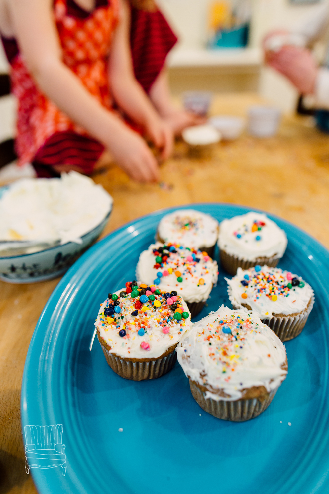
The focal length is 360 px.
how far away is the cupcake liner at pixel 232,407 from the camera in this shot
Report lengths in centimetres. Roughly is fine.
25 cm
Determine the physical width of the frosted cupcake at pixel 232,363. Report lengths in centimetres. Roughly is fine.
7 cm
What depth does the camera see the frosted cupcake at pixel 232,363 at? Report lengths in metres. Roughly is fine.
0.25 m
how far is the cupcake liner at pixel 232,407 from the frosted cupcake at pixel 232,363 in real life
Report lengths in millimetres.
31 mm
